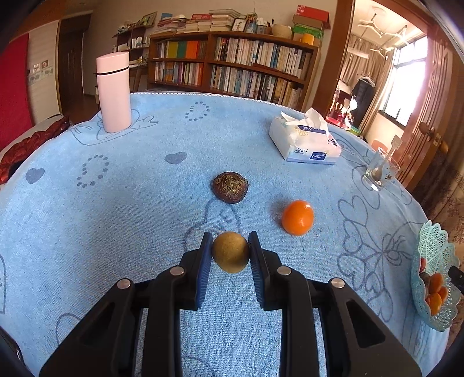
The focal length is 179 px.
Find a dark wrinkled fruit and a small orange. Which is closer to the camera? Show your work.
Dark wrinkled fruit: at (230, 187), depth ~ 19.9 cm
Small orange: at (298, 217), depth ~ 17.7 cm
Compare the depths: 17.7 < 19.9
Closer: small orange
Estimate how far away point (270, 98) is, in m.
1.150
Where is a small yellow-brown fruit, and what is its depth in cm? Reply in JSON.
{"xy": [230, 251], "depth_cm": 10.7}
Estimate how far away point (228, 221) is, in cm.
19.1
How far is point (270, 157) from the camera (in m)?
0.288
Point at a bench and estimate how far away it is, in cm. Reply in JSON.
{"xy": [115, 217], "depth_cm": 16.3}
